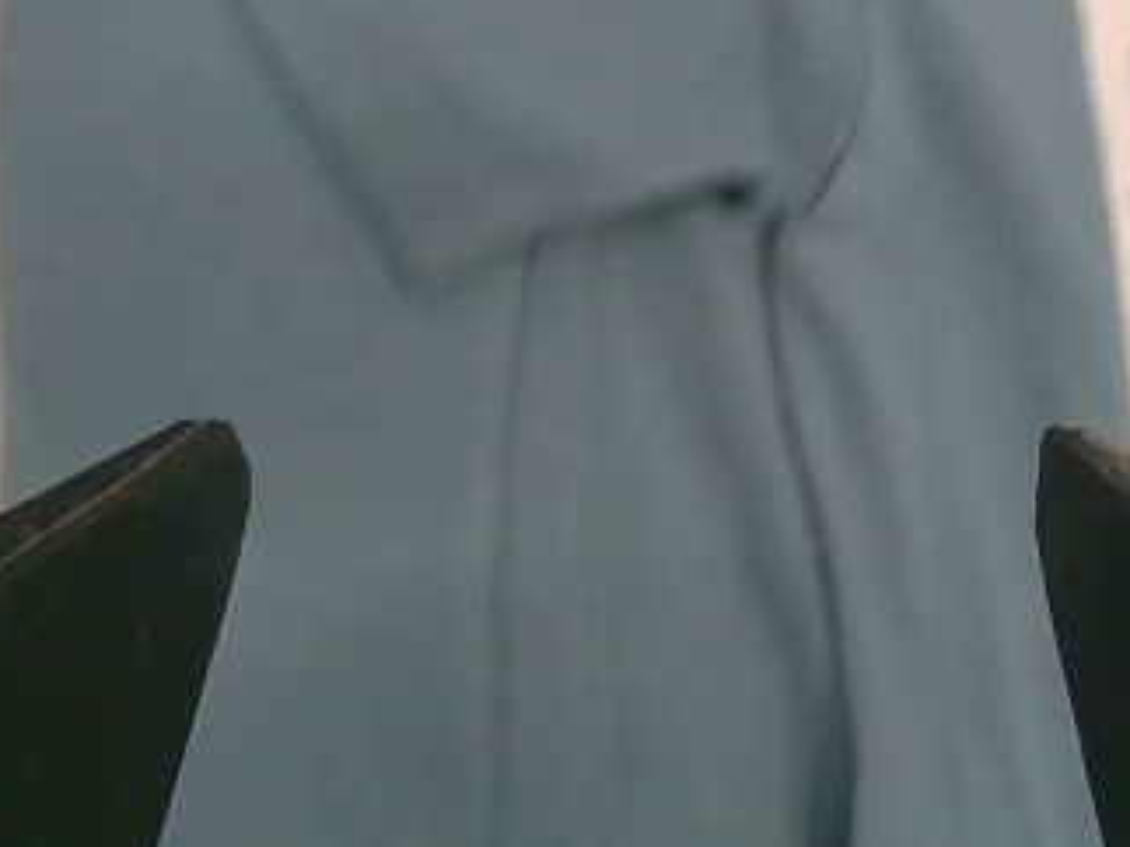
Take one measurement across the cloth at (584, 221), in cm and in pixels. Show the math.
Real size ≈ 27.1 cm
Edge pixels: (2, 239), (1103, 206)
Size in the image = √((1103 − 2)² + (239 − 206)²) = 1101 px
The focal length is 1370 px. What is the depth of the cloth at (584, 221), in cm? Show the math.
Distance = focal length × real size ÷ size in the image = 1370 × 27.1 ÷ 1101 = 33.7 cm
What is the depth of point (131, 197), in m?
0.281
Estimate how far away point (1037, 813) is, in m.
0.333
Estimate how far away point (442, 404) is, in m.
0.297
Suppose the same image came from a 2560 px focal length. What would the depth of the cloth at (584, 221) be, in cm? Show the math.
Distance = focal length × real size ÷ size in the image = 2560 × 27.1 ÷ 1101 = 63.0 cm
